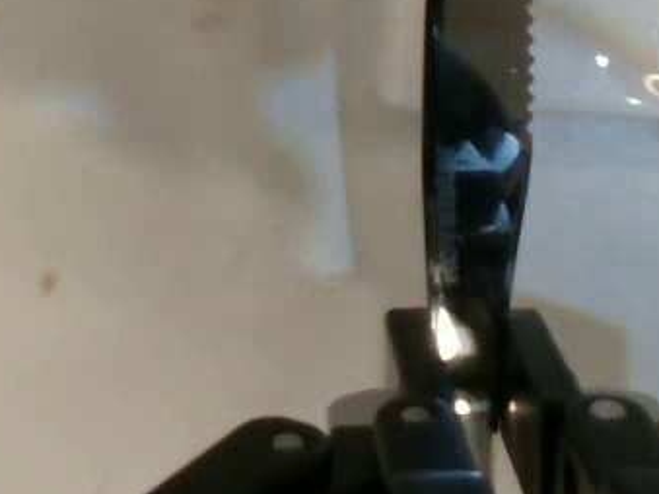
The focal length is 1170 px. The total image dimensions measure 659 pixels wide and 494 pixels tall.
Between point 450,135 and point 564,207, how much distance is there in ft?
0.24

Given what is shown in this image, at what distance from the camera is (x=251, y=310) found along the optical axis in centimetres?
24.0

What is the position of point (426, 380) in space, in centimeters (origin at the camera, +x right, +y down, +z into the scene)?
(1.3, 1.8, 15.8)

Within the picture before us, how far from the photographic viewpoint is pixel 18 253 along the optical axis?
0.24m

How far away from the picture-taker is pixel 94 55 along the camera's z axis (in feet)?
0.75

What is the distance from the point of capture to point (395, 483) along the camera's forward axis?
120mm

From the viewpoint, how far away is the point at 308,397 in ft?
0.80

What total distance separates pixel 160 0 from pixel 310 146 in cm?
4.1

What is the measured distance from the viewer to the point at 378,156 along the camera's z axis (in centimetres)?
23.2

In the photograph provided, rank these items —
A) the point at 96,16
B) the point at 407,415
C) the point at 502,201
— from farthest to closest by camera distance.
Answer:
1. the point at 96,16
2. the point at 502,201
3. the point at 407,415

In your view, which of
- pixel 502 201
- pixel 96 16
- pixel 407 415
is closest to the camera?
pixel 407 415

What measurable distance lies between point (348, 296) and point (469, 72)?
0.08 m

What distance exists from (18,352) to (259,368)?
0.165 feet

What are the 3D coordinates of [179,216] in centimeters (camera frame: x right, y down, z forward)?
(-3.0, -0.6, 23.6)

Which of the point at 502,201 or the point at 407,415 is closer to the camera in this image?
the point at 407,415

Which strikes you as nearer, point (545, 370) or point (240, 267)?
point (545, 370)

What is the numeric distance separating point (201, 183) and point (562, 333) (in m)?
0.08

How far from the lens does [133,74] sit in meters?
0.23

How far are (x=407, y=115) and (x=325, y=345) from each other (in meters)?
0.05

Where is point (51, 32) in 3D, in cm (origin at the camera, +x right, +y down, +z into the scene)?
(-5.5, -4.2, 22.7)

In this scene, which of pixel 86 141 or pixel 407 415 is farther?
pixel 86 141

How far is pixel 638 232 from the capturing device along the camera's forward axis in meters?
0.23

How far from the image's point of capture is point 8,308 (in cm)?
24.1
